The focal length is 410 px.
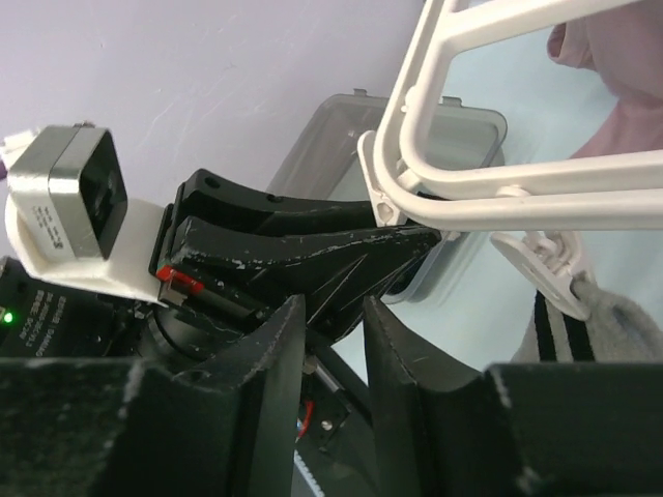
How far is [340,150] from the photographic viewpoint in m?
0.836

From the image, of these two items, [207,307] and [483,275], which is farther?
[483,275]

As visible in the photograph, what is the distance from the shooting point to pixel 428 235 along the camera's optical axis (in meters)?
0.222

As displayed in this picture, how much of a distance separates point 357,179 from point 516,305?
15.28 inches

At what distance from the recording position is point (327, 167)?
0.838 m

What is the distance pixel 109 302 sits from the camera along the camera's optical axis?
22.2cm

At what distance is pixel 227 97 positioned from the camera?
76.5 cm

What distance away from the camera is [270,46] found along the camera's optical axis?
769 millimetres

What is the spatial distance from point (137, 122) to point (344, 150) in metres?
0.379

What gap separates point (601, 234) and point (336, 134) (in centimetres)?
51.4

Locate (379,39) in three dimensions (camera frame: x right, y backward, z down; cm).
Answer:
(9.8, -88.8, -41.8)

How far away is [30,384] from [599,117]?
2.229 feet

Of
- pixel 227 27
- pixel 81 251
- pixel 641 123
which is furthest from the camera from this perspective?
pixel 227 27

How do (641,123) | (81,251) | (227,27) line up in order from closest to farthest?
(81,251) → (641,123) → (227,27)

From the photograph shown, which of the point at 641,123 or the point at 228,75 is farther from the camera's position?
the point at 228,75

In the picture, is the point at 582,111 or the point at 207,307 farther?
the point at 582,111

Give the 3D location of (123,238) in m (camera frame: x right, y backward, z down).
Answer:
(-0.090, -0.175, 0.001)

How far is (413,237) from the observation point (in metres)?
0.220

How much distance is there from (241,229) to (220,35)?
2.019 ft

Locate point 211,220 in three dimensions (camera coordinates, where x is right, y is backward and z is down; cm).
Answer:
(-6.4, -21.5, -0.8)

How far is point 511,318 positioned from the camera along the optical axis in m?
0.531

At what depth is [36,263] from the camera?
0.163 metres

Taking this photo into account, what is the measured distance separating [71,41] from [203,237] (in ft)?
1.975
